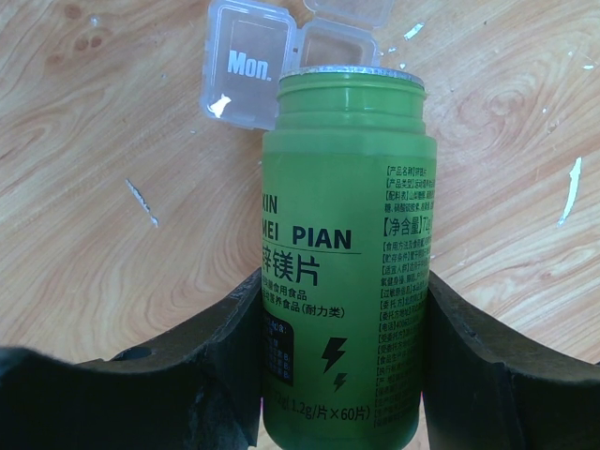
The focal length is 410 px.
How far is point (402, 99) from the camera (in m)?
0.099
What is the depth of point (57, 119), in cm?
15.5
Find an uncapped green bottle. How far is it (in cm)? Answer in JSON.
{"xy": [343, 187], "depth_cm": 9.5}
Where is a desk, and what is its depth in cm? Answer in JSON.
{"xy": [57, 187], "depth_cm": 16.4}
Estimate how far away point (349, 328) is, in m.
0.100
